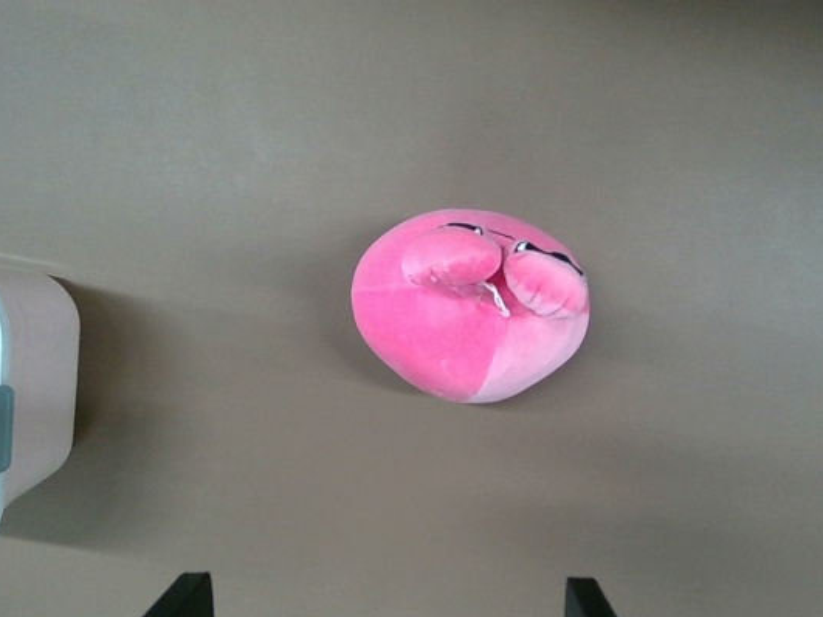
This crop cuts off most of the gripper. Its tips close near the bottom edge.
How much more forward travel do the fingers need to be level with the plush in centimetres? Looks like 23.2 centimetres.
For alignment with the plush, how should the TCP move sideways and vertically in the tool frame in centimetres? Just 3.6 centimetres to the right and 8.0 centimetres up.
